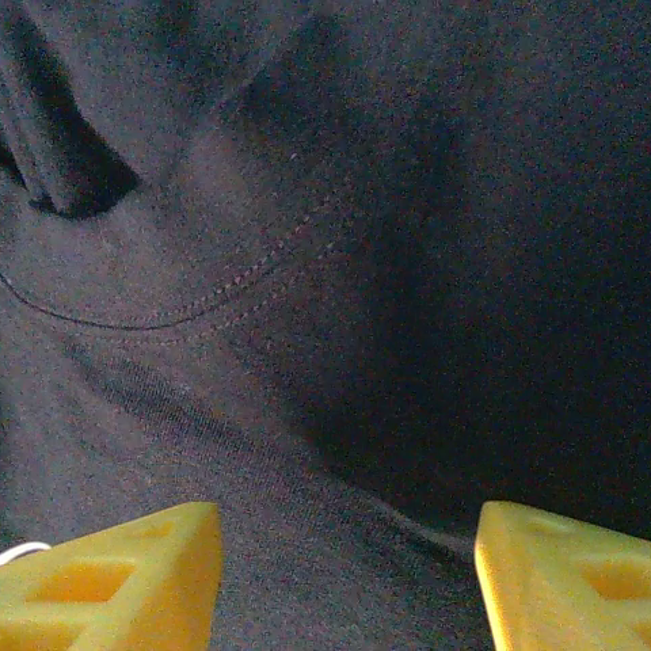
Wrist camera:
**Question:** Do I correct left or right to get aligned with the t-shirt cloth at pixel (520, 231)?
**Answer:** The answer is right.

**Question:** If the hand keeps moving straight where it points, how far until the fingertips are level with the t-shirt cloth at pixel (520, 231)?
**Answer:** Around 1.3 cm to go.

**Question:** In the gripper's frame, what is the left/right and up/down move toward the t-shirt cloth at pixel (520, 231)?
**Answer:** It's 2.6 cm to the right and 5.0 cm up in the gripper's frame.

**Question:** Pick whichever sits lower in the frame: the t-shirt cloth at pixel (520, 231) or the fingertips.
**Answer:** In the frame, the fingertips appear lower than the t-shirt cloth at pixel (520, 231).

